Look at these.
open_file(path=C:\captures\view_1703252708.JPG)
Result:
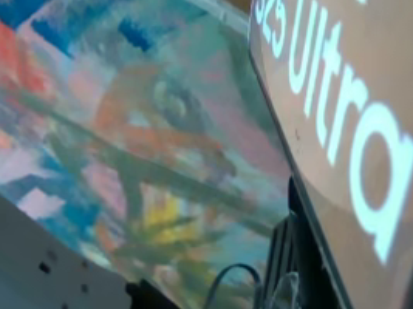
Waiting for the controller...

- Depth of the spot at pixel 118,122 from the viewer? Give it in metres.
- Roughly 1.08 meters from the viewpoint.
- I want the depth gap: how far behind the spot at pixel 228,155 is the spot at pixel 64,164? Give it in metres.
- It's 0.16 meters farther away.
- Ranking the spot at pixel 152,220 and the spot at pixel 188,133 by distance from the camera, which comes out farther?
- The farther one is the spot at pixel 152,220.
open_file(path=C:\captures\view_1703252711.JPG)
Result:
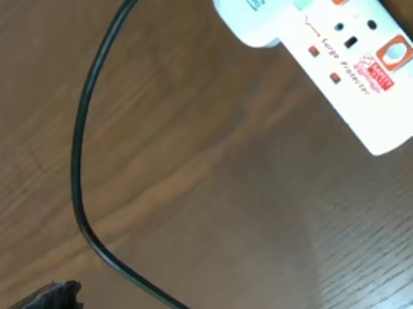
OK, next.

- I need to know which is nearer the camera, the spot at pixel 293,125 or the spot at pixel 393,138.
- The spot at pixel 393,138, by the look of it.
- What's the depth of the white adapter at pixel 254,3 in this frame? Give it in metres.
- 0.30 meters.
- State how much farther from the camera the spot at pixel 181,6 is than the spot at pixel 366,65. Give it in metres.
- 0.07 meters, approximately.
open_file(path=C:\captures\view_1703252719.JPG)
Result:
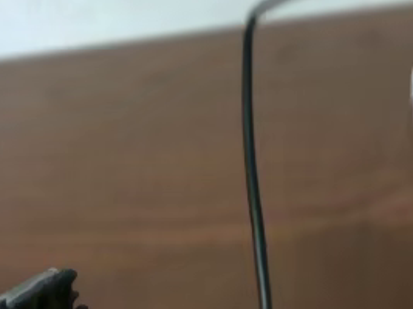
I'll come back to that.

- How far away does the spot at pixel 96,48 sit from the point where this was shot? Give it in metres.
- Its depth is about 0.64 meters.
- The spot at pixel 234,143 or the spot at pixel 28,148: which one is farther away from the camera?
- Farther: the spot at pixel 28,148
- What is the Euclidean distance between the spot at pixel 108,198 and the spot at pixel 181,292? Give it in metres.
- They're about 0.12 meters apart.
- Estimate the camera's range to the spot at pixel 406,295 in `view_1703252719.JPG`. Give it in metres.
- Approximately 0.26 meters.
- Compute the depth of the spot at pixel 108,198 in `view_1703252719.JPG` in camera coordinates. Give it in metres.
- The camera is 0.39 meters from the spot at pixel 108,198 in `view_1703252719.JPG`.
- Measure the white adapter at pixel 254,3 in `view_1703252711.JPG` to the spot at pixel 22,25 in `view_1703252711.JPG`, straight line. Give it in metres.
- The distance is about 0.22 meters.
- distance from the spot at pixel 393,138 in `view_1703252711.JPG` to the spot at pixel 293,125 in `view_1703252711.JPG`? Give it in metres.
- Estimated: 0.08 meters.
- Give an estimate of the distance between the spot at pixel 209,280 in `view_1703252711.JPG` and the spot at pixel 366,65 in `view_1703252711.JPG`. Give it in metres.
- That's roughly 0.21 meters.
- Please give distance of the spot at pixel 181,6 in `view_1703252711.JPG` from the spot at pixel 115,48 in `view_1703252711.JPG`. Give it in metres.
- I'd say 0.06 meters.
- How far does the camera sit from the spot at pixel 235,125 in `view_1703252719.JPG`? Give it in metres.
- Estimated at 0.43 meters.
